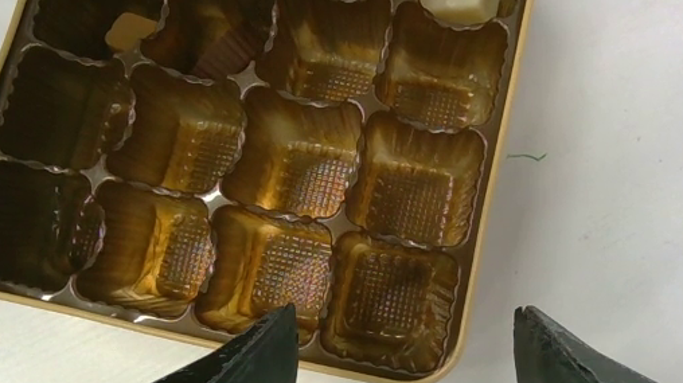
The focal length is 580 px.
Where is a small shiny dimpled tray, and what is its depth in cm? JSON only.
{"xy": [268, 190], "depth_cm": 23.8}
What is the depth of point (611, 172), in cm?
24.8
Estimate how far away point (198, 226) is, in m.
0.239
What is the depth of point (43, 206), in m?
0.220
